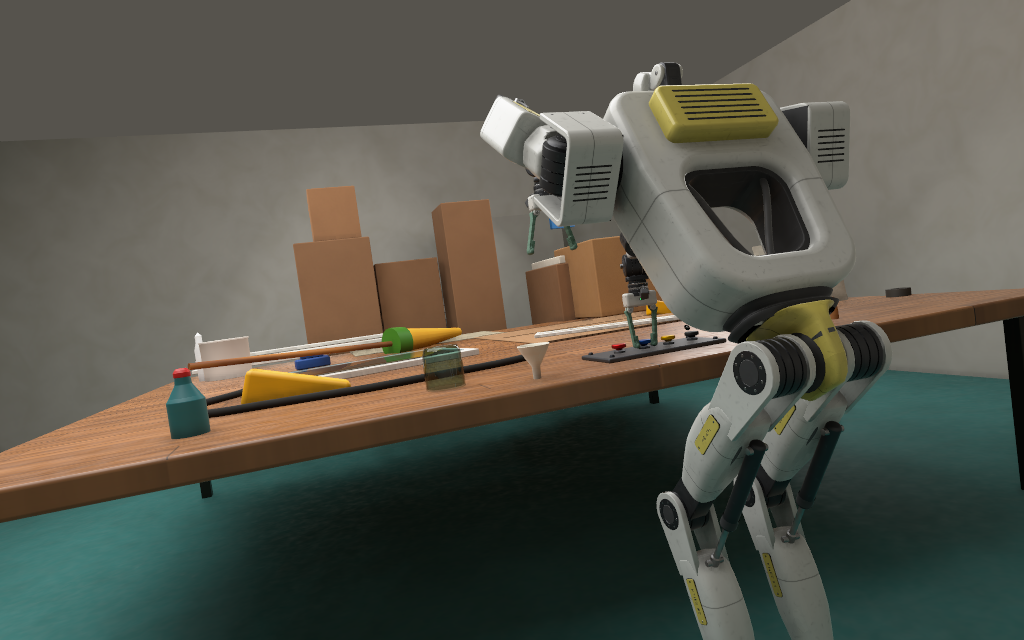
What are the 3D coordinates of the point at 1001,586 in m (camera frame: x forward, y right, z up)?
(1.762, 1.408, -0.766)

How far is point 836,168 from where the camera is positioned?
1334 millimetres

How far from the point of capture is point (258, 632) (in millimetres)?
2090

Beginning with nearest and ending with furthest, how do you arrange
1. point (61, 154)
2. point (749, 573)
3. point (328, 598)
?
point (749, 573) → point (328, 598) → point (61, 154)

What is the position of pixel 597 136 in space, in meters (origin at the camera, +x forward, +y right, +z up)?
(1.120, 0.156, 0.336)

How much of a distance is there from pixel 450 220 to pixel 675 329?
8.468 ft

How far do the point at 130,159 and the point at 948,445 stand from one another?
6.688 m

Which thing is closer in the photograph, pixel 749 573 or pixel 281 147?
pixel 749 573

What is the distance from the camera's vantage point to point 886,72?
4705 mm

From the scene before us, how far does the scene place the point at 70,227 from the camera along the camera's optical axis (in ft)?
18.340

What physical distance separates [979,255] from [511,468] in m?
3.558

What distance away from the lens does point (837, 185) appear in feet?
4.436

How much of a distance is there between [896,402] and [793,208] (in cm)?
346.6

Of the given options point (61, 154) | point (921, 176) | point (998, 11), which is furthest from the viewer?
point (61, 154)

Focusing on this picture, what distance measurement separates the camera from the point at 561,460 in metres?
3.695

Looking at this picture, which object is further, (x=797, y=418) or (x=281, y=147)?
(x=281, y=147)

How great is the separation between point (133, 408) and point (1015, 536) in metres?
3.238

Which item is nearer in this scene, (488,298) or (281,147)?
(488,298)

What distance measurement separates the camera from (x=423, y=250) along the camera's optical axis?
6.590 m

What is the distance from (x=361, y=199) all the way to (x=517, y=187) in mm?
1734

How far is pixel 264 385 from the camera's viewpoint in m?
1.888

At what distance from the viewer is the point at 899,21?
4551 mm

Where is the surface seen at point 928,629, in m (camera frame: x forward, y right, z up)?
(1.612, 1.096, -0.815)
